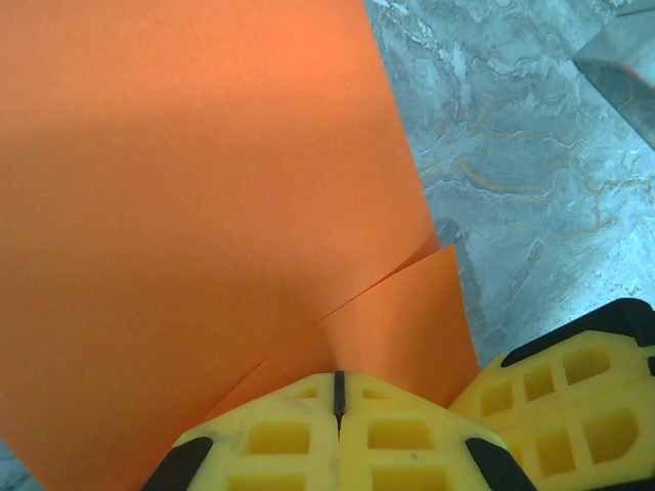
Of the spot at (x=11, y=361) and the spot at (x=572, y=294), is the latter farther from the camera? yes
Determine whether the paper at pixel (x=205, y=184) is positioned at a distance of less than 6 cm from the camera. no
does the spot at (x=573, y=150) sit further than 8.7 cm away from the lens yes
